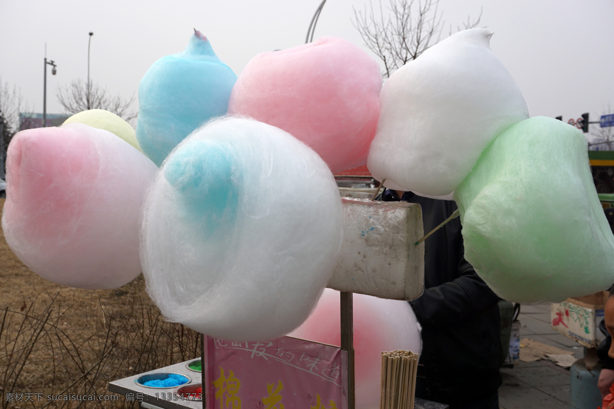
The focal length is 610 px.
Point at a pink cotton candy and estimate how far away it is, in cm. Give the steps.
Pixel: (315, 97)
Opposite edges: (243, 71), (377, 120)
Size in pixels = √((377 − 243)² + (120 − 71)²) = 143 px
Physical size ≈ 29.0 cm
Depth = focal length × physical size / size in pixels = 610 × 29.0 / 143 = 123.7 cm
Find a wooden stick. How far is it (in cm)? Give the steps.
Pixel: (439, 226)
Opposite edges: (414, 245), (459, 210)
Size in pixels = √((459 − 414)² + (245 − 210)²) = 57 px
Physical size ≈ 12.0 cm
Depth = focal length × physical size / size in pixels = 610 × 12.0 / 57 = 128.4 cm
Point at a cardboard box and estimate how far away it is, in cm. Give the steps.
Pixel: (580, 318)
Opposite edges: (552, 322), (602, 314)
Size in pixels = √((602 − 552)² + (322 − 314)²) = 51 px
Physical size ≈ 25.7 cm
Depth = focal length × physical size / size in pixels = 610 × 25.7 / 51 = 307.4 cm
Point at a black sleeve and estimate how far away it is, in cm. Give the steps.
Pixel: (448, 273)
Opposite edges: (436, 200), (457, 320)
Size in pixels = √((457 − 436)² + (320 − 200)²) = 122 px
Physical size ≈ 36.0 cm
Depth = focal length × physical size / size in pixels = 610 × 36.0 / 122 = 180.0 cm
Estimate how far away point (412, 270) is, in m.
1.233
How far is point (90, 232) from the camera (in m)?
1.269
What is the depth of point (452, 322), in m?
1.755
